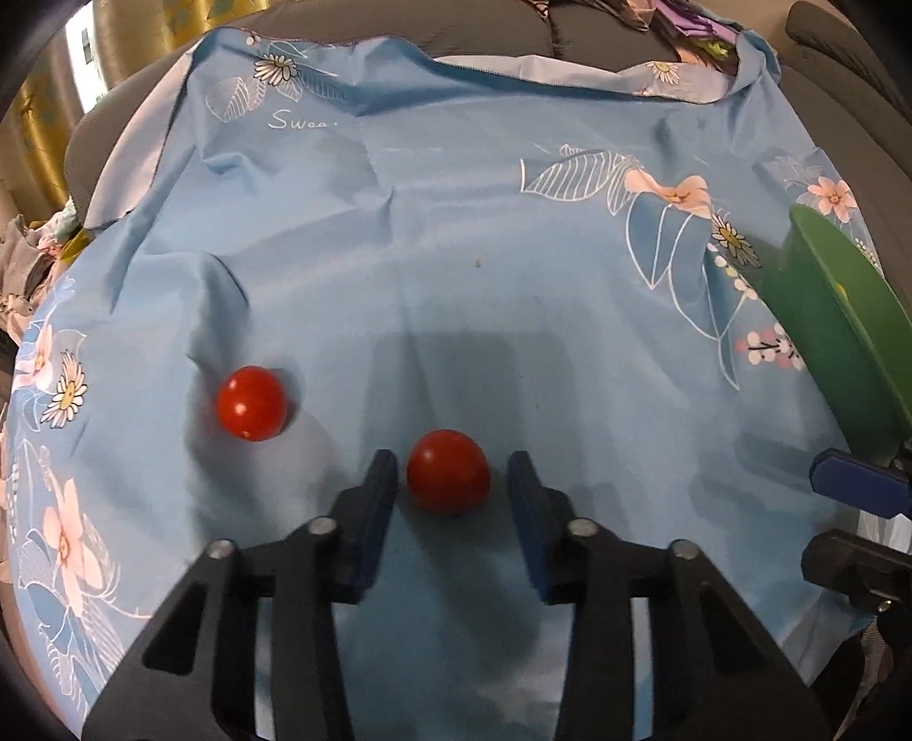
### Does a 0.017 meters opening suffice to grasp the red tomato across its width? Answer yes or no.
no

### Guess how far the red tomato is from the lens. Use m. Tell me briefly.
The depth is 0.110 meters.

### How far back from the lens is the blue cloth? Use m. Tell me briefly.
0.189 meters or so.

